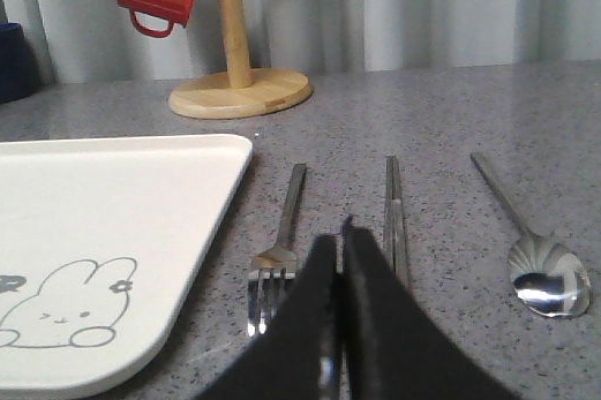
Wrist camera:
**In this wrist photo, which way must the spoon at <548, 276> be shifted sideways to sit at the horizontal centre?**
left

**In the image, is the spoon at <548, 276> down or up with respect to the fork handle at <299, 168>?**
down

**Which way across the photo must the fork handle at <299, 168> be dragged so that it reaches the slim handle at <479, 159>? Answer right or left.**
right

